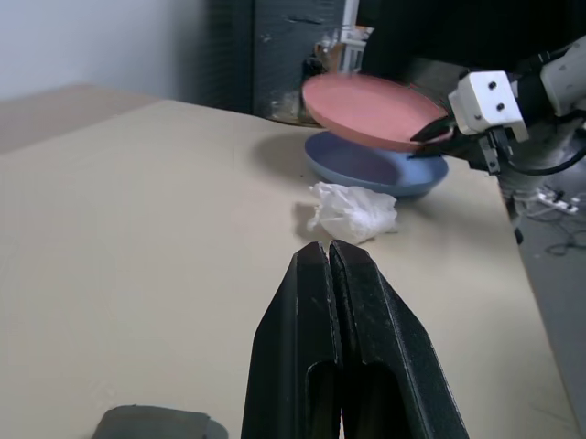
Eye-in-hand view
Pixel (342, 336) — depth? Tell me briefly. Depth: 65 mm.
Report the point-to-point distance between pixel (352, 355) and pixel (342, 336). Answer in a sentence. The distance is about 5 mm.
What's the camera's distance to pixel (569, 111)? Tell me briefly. Depth: 325 mm.
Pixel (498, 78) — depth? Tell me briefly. About 308 mm.
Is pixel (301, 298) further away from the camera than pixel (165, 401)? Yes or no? No.
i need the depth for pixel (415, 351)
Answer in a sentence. The camera is 62 mm from pixel (415, 351).
